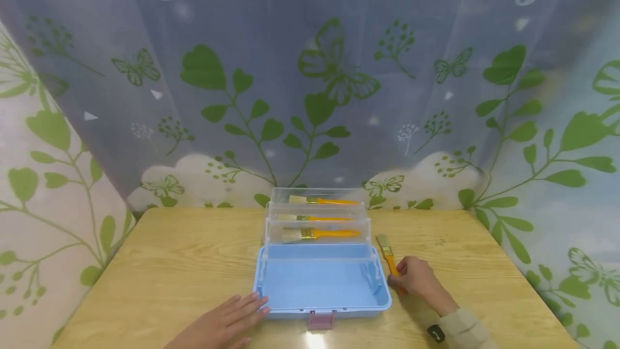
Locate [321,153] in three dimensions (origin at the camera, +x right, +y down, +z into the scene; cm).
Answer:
(2.8, -5.7, 60.0)

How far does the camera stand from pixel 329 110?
0.522m

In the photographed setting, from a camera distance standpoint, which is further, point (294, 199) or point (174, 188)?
point (174, 188)

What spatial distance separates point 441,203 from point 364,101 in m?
0.461

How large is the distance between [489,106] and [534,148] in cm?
13.5

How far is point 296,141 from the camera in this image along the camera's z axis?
57.2cm

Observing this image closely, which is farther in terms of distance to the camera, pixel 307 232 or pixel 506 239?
pixel 506 239

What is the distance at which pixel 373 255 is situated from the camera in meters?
0.528

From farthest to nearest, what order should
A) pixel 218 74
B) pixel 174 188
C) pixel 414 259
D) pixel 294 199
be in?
pixel 174 188
pixel 294 199
pixel 414 259
pixel 218 74

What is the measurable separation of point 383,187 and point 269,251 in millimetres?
368

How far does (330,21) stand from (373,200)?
508mm

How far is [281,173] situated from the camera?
0.631 metres

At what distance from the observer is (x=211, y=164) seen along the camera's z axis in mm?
607

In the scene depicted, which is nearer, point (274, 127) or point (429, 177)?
point (274, 127)

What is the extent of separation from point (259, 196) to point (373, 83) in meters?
0.438

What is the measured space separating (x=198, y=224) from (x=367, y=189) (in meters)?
0.482

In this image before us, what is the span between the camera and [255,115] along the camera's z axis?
51.9 centimetres

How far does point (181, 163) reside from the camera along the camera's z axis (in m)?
0.619

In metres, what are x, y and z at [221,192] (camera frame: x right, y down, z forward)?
(-0.249, 0.054, 0.685)

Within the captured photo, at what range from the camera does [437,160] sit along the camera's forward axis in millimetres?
643

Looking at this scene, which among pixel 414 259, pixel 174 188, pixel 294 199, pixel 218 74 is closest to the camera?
pixel 218 74

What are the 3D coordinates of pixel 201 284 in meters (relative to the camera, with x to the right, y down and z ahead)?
(-0.239, 0.270, 0.540)

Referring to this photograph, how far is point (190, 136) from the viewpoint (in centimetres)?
55.3
